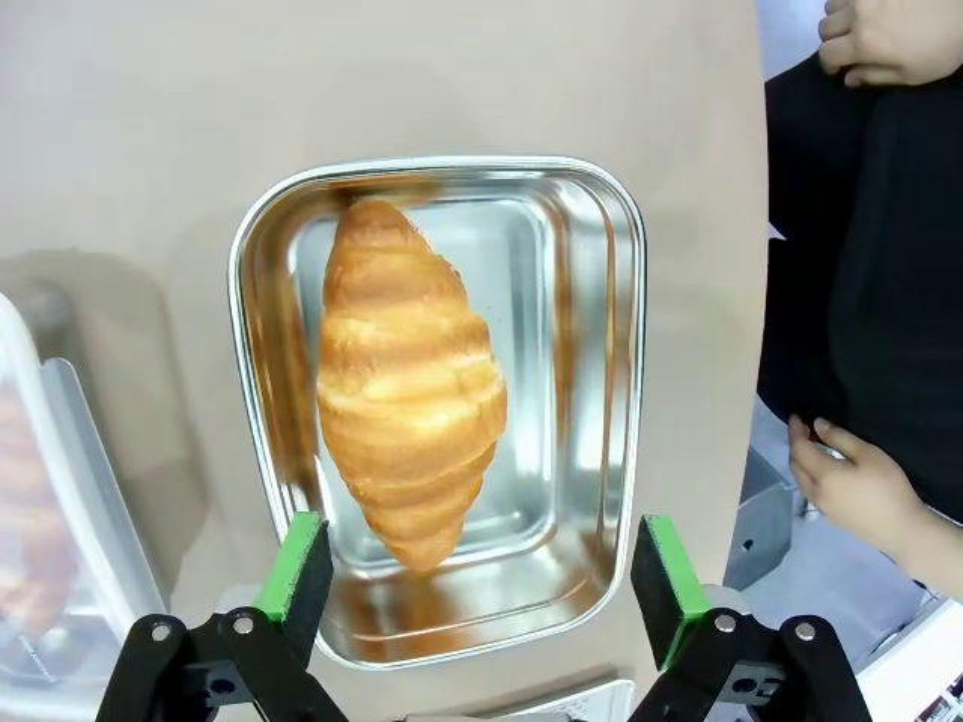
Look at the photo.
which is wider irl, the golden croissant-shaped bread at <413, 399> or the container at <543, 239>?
container

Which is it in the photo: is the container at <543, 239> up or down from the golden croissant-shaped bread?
up

